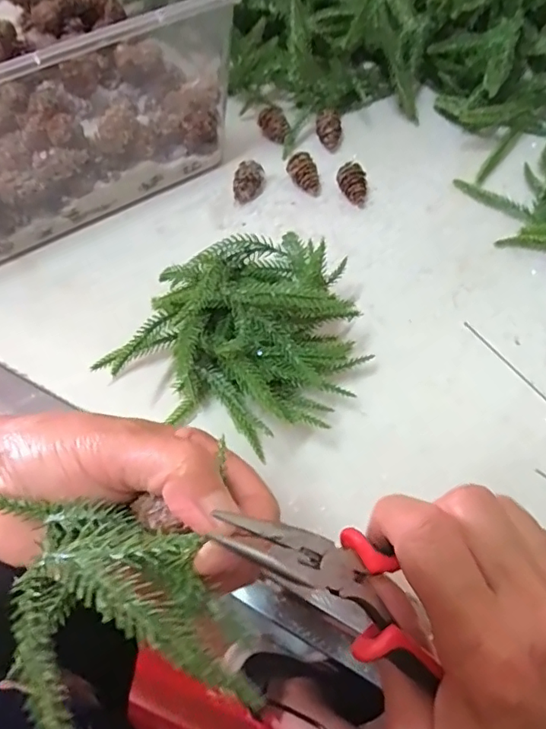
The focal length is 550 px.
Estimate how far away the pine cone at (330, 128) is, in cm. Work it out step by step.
Edges: (329, 109), (329, 151)
True span: about 3.7 cm
Span in the image = 151 - 109 = 42 px
Depth = focal length * true span / span in the image = 550 * 3.7 / 42 = 48.5 cm
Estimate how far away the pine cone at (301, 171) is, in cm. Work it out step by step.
Edges: (293, 154), (316, 196)
True span: about 3.9 cm
Span in the image = sqrt((316 - 293)^2 + (196 - 154)^2) = 48 px
Depth = focal length * true span / span in the image = 550 * 3.9 / 48 = 44.7 cm
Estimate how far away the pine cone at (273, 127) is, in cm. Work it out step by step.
Edges: (265, 107), (283, 143)
True span: about 3.6 cm
Span in the image = sqrt((283 - 265)^2 + (143 - 107)^2) = 40 px
Depth = focal length * true span / span in the image = 550 * 3.6 / 40 = 49.5 cm
